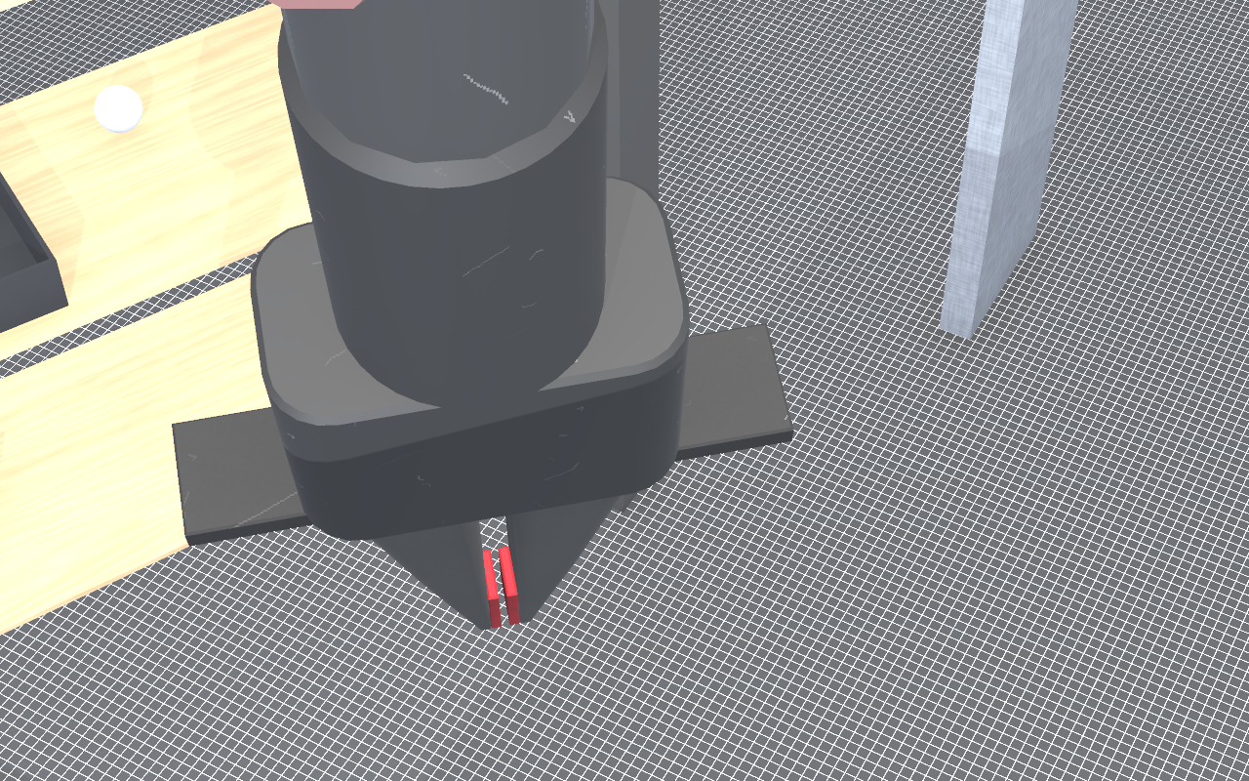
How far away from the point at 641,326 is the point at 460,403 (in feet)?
0.112

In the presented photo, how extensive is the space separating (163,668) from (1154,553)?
0.866 metres

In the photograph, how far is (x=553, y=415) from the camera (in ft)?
1.215

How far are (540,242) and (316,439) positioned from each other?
0.227ft

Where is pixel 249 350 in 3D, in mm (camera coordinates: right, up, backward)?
(-359, 38, -2092)

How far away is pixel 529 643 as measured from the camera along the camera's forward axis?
1.867 metres

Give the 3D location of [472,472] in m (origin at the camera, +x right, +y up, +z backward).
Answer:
(-0.027, -0.014, -0.385)

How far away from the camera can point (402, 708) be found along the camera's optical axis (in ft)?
5.983

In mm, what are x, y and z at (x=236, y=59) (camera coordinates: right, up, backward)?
(-339, 289, -1909)

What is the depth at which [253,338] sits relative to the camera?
2103 mm

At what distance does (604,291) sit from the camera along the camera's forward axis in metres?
0.363

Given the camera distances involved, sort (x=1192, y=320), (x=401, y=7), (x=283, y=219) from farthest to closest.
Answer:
(x=1192, y=320) > (x=283, y=219) > (x=401, y=7)

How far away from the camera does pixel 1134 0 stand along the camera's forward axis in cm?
245.5

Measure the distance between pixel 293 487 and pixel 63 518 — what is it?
1611 mm

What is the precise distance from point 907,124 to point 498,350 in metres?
2.022

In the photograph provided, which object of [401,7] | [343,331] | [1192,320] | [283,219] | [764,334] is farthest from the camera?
[1192,320]

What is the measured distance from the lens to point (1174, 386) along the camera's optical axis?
2.062 m

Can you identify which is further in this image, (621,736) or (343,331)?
(621,736)

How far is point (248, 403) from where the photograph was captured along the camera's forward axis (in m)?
2.047

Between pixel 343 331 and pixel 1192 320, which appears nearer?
pixel 343 331

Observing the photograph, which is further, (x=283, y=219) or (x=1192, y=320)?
(x=1192, y=320)

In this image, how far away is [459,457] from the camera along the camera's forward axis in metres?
0.378

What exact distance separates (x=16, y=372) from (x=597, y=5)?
6.131 feet
